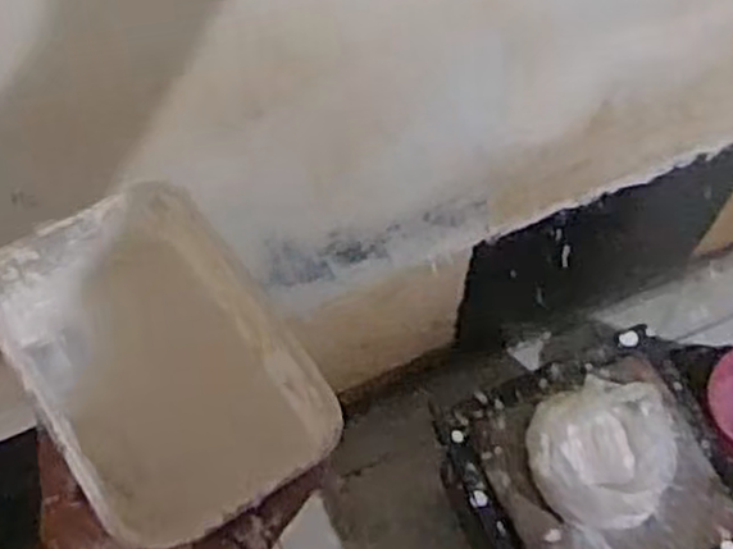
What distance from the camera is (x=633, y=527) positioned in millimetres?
1088

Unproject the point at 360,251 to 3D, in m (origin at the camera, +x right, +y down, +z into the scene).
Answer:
(-0.006, -0.024, 1.030)

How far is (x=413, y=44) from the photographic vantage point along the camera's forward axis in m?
0.763

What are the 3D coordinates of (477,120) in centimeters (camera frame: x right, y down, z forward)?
(9.9, -13.8, 90.1)

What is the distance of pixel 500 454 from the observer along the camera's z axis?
1.130 m

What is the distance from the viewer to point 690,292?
1.642 metres

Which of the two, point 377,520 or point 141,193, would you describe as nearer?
point 141,193

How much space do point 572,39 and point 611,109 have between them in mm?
148

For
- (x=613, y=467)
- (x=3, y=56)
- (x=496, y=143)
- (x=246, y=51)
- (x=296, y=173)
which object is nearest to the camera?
(x=3, y=56)

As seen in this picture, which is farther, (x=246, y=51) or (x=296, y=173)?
(x=296, y=173)

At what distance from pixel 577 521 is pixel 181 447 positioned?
67.8 centimetres

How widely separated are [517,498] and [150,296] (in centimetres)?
70.8

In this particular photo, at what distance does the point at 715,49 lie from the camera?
38.09 inches

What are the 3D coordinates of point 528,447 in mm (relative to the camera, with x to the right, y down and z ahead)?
(180, 193, 1121)

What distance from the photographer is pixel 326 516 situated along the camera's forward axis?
1.449 meters

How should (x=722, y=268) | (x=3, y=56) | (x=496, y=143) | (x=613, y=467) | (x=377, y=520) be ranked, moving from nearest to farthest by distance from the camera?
1. (x=3, y=56)
2. (x=496, y=143)
3. (x=613, y=467)
4. (x=377, y=520)
5. (x=722, y=268)

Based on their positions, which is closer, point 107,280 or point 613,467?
point 107,280

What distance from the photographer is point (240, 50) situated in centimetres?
66.6

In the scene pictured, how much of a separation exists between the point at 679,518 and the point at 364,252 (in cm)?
45.3

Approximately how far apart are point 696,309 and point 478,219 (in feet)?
2.283

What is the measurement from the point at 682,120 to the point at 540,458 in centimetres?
39.0

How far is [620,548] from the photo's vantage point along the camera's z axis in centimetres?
108.6

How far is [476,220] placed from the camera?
109.0 cm
